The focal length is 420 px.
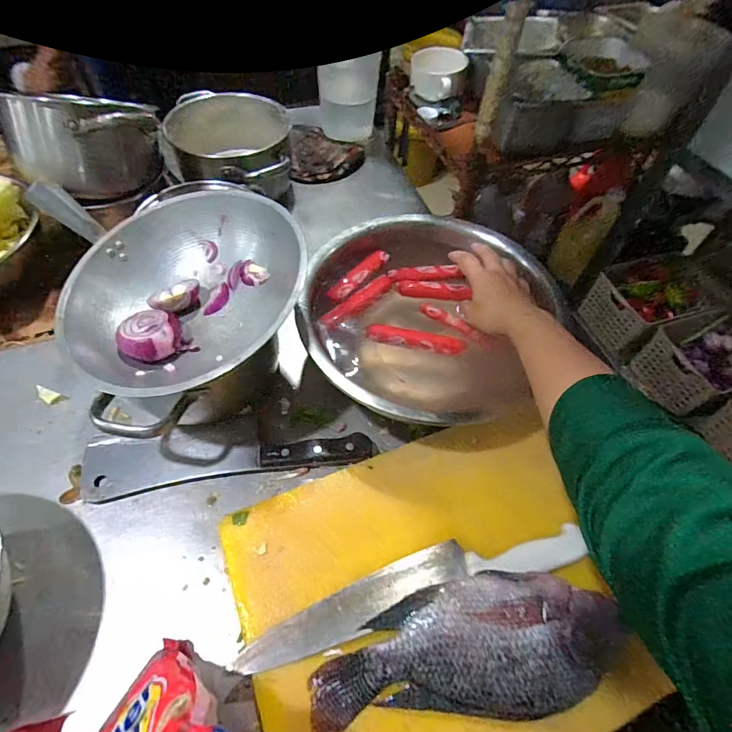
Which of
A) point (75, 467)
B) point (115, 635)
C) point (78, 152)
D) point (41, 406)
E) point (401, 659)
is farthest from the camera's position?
point (78, 152)

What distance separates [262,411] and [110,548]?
21.3 cm

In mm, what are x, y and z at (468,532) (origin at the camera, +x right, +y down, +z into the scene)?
(108, 175, 440)

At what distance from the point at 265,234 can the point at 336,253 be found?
0.10m

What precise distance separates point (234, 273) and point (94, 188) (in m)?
0.33

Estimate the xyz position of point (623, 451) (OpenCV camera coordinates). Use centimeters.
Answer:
(16.4, 5.5, 26.8)

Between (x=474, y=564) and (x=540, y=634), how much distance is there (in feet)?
0.25

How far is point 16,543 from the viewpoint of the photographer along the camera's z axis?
42.3 centimetres

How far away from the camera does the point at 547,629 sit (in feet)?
1.17

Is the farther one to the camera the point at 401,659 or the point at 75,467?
the point at 75,467

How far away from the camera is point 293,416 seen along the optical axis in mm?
538

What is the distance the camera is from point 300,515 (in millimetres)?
443

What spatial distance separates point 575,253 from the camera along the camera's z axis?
41.68 inches

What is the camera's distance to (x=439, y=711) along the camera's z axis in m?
0.36

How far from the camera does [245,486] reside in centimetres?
48.4

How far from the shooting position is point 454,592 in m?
0.38

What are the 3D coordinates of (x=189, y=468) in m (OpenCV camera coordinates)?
(-0.206, 0.119, 0.491)

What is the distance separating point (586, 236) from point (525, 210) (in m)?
0.19

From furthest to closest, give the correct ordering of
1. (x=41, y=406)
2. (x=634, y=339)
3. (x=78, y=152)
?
1. (x=634, y=339)
2. (x=78, y=152)
3. (x=41, y=406)

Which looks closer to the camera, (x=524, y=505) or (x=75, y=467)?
(x=524, y=505)

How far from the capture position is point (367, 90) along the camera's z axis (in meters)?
0.86

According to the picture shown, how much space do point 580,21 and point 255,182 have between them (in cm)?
74.6

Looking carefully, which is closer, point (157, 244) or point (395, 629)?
point (395, 629)
